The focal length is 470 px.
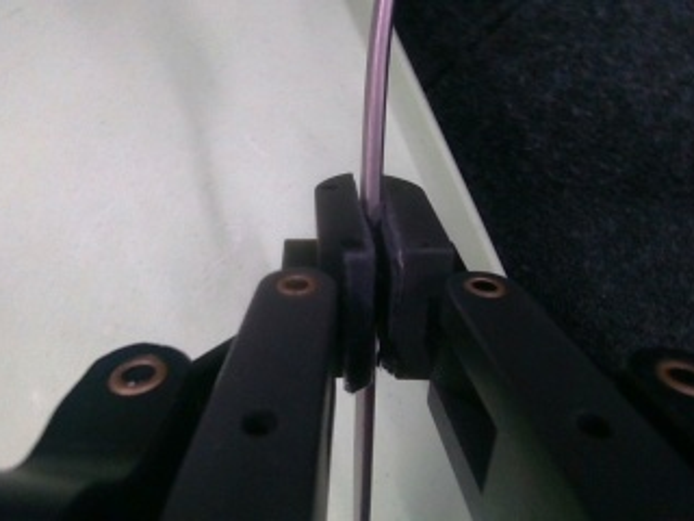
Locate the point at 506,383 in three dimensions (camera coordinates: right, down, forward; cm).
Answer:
(2.0, 1.6, 6.0)

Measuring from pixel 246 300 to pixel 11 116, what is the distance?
123mm

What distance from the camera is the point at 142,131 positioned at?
0.589ft

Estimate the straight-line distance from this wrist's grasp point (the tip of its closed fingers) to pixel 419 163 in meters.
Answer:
0.08

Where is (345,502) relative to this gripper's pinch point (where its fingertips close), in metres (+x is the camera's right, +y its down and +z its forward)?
(-0.002, 0.081, 0.041)

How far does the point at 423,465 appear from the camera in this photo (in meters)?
0.15

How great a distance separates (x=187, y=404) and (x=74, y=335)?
0.12 meters

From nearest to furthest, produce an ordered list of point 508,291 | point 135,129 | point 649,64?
point 508,291
point 649,64
point 135,129

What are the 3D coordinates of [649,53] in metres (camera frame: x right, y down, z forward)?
(0.100, -0.068, 0.157)

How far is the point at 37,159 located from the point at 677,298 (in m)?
0.24

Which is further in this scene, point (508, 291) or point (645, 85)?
point (645, 85)

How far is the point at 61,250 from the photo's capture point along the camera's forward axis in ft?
0.56

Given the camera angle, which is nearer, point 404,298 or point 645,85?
point 404,298

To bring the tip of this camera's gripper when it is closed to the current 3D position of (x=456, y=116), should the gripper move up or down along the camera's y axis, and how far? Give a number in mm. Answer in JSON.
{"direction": "up", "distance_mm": 52}

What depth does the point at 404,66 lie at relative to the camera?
0.17 meters

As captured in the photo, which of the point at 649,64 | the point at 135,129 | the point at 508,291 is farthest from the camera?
the point at 135,129

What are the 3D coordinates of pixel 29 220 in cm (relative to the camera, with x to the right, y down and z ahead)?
(-12.0, -1.5, 17.3)

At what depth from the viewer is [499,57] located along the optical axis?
0.589 ft

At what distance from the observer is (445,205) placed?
0.17 metres

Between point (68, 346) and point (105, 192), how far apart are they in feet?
0.19

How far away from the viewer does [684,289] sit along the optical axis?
17.0cm

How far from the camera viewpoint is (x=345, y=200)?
10.6 cm

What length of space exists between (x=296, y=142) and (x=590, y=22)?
111mm

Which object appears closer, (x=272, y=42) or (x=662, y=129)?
(x=662, y=129)

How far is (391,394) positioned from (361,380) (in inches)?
2.55

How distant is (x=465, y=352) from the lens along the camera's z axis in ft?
0.24

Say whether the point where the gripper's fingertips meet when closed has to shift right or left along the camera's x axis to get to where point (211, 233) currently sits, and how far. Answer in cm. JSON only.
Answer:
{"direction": "left", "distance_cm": 5.1}
